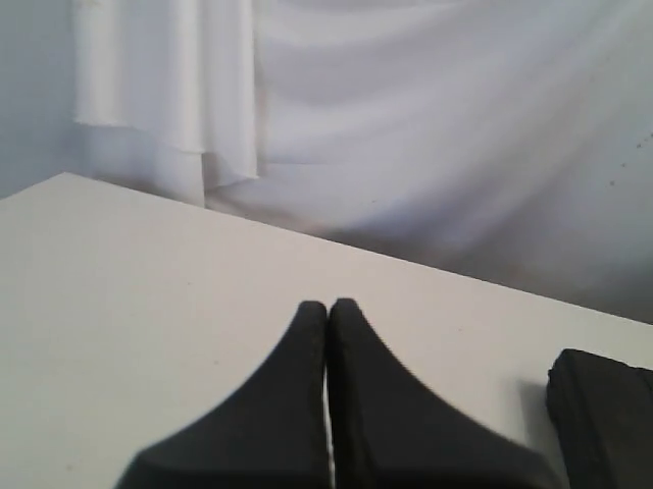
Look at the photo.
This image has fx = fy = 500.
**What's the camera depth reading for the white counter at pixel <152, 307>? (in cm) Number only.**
54

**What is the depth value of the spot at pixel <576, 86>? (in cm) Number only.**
70

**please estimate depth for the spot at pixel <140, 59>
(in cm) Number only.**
78

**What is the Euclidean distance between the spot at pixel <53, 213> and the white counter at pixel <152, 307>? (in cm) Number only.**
25

